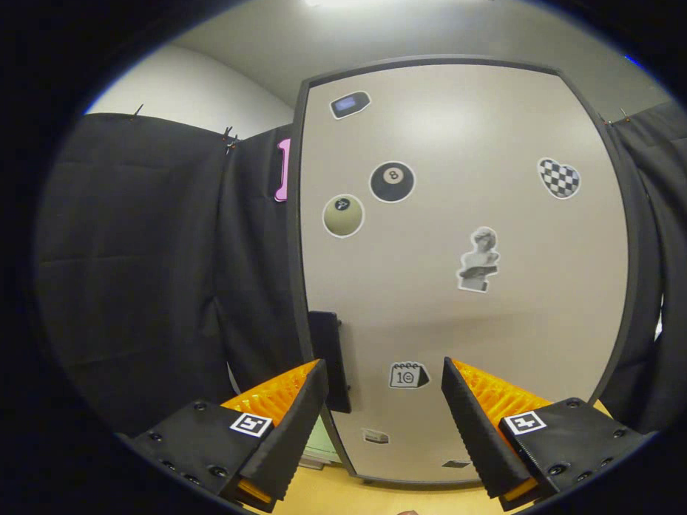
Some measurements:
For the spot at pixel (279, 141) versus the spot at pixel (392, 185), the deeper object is the spot at pixel (279, 141).
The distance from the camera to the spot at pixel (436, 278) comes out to 204 millimetres.
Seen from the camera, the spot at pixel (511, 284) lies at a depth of 175 millimetres.
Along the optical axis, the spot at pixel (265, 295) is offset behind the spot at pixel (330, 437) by 724 millimetres.
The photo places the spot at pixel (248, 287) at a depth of 1016 millimetres.
